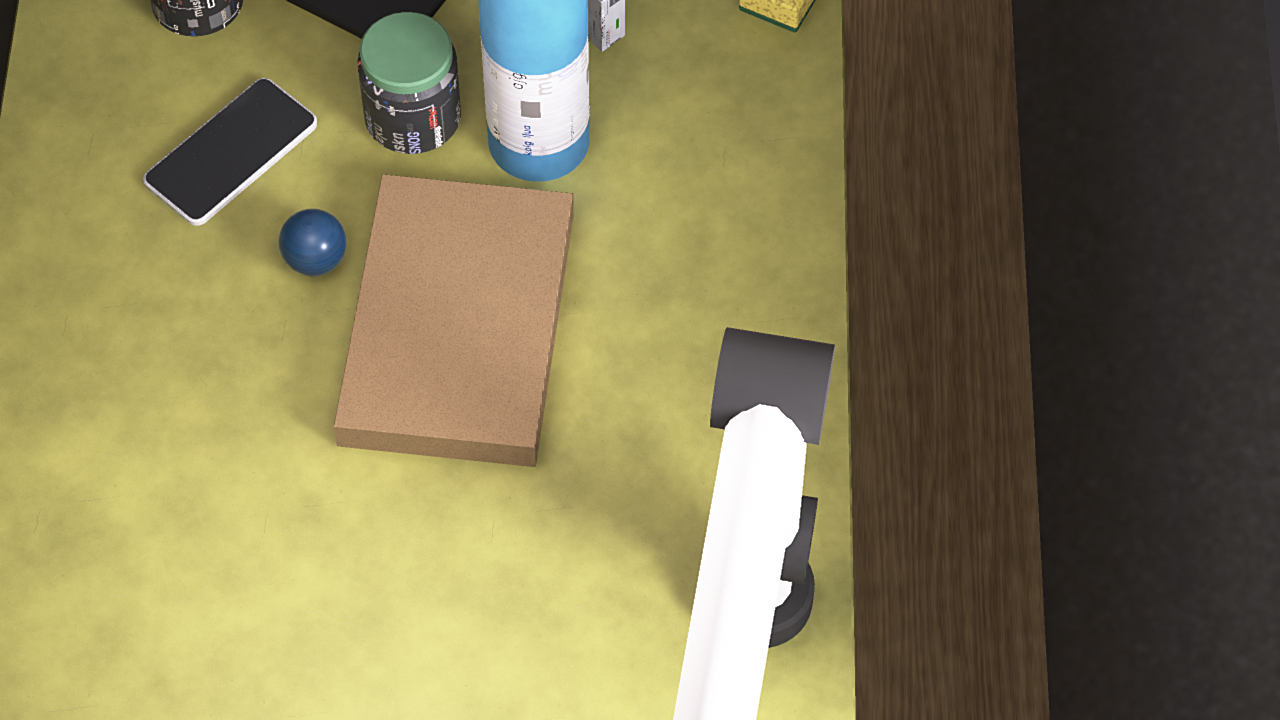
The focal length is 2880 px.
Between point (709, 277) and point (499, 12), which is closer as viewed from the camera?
point (499, 12)

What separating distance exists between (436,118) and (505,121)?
0.235 feet

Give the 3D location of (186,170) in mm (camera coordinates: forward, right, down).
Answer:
(2464, -388, -162)

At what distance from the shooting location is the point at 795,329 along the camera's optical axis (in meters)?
2.399

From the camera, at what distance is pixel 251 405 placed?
7.739 feet

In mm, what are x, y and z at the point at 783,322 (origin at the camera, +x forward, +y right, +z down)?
(2402, 120, -31)

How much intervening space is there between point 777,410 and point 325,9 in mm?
870

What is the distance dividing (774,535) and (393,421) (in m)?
0.572

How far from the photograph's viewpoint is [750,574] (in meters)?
1.806

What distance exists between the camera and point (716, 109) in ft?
8.236

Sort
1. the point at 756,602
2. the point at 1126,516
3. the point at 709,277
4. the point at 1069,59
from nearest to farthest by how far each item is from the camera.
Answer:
1. the point at 756,602
2. the point at 709,277
3. the point at 1126,516
4. the point at 1069,59

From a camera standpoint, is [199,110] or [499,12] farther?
[199,110]

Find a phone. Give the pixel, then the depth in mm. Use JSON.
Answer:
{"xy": [230, 151], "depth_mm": 2475}

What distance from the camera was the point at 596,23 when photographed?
8.240 feet

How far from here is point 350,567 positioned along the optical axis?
2.286 meters

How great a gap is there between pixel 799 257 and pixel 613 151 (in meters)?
0.191

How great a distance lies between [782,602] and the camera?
2233 millimetres

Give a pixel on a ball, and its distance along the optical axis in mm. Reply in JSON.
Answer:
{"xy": [312, 242], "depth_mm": 2377}

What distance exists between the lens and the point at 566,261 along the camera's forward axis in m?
2.428
